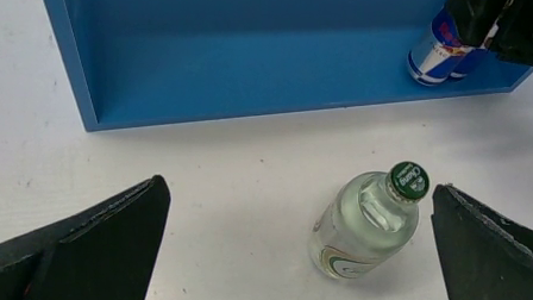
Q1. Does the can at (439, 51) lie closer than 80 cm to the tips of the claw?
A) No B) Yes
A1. B

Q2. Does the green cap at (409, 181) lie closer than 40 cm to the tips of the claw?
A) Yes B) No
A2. A

